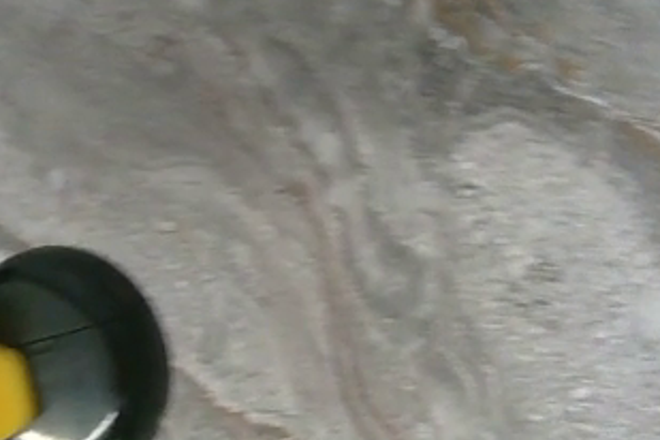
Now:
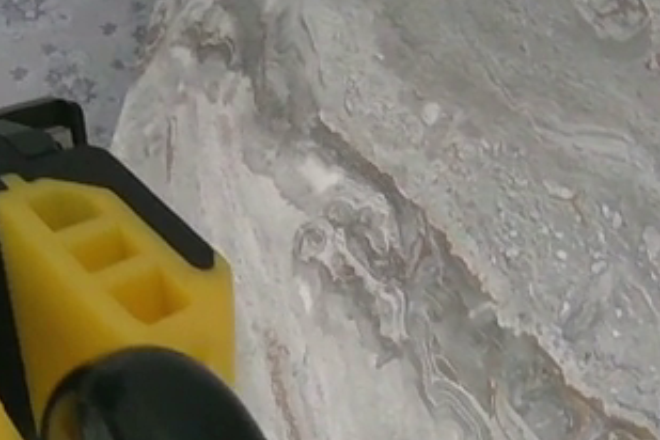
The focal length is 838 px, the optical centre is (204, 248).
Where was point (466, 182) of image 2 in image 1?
[98, 237]
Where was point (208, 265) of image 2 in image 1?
moved
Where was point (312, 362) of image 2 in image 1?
out of view
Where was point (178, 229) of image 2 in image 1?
moved
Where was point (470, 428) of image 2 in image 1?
out of view
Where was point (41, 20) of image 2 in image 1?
out of view
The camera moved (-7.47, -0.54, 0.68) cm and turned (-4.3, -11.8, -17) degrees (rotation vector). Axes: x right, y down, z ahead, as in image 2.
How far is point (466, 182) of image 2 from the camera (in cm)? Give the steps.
Match in image 1: (98, 237)
Lens distortion: small
Without the rotation = (98, 237) rotated by (4.3, 11.8, 17) degrees = (286, 170)
Parallax in x = 286 − 466 = -180 px
Pixels from centre = 286 − 204 = 82 px
Depth = (focal length × move right − pixels from centre × move ahead) ÷ parallax = (838 × (-7.47) − 82 × 0.68) ÷ (-180) = (-6259.86 − 55.76) ÷ (-180) = -6315.62 ÷ (-180) = 35.1 cm
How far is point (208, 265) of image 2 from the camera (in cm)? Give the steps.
Match in image 1: it moved, so can't triangulate
Depth ≈ 12.2 cm
